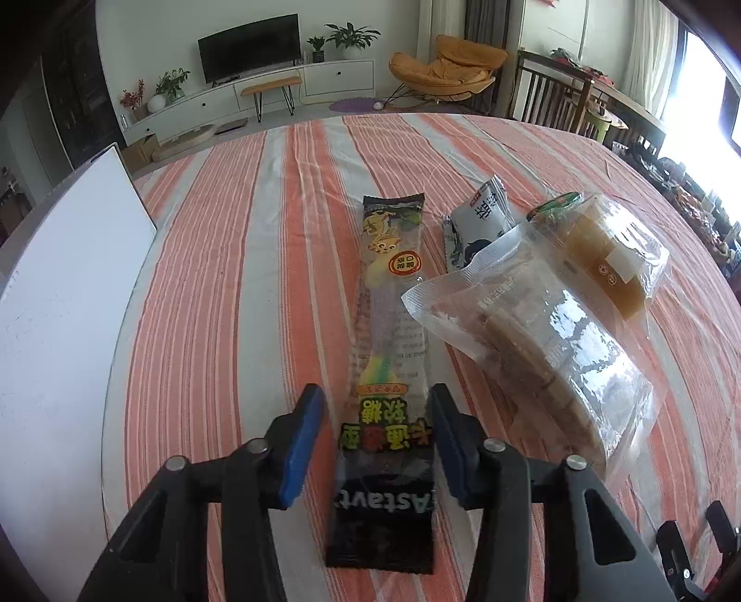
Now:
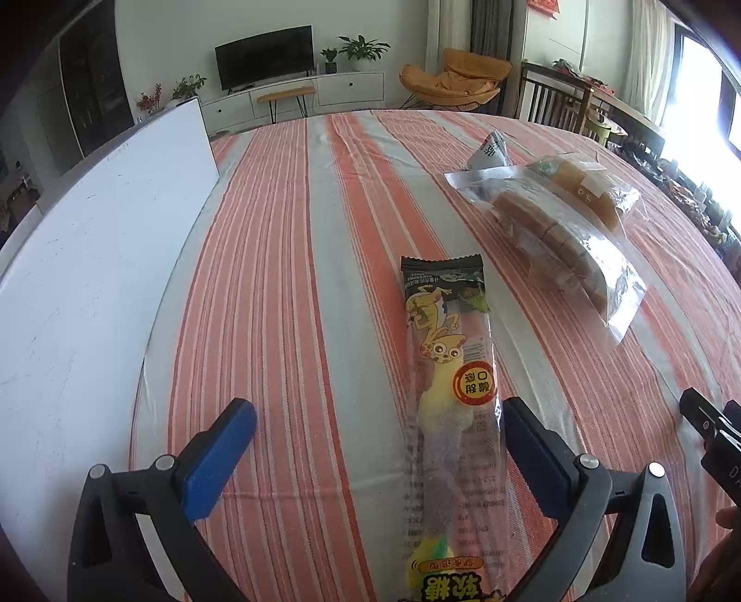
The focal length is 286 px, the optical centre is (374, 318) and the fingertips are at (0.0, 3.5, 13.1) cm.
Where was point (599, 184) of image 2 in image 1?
[629, 263]
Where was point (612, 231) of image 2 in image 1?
[631, 322]
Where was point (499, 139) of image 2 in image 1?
[497, 187]
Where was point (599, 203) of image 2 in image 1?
[625, 290]
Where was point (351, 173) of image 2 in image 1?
[297, 234]
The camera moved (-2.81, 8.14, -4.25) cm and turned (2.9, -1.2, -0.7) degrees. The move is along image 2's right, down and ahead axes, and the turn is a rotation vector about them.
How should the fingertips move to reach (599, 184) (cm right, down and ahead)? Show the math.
Same point in image 1: (629, 263)
Lens distortion: too large to triangulate
Estimated depth ≈ 15.6 cm
Right of the camera ≈ 18.0 cm
Down from the camera ≈ -10.7 cm
Offset = (right, down, depth) − fingertips = (18.0, -10.7, 15.6) − (0.0, 3.5, 13.1) = (18.0, -14.2, 2.5) cm
Between the fingers? no
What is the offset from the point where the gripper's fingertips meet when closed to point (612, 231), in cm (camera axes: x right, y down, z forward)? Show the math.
Same point in image 1: (631, 322)
Lens distortion: too large to triangulate
Estimated depth ≈ 16.0 cm
Right of the camera ≈ 18.9 cm
Down from the camera ≈ -6.9 cm
Offset = (right, down, depth) − fingertips = (18.9, -6.9, 16.0) − (0.0, 3.5, 13.1) = (18.9, -10.4, 2.9) cm
Between the fingers? no
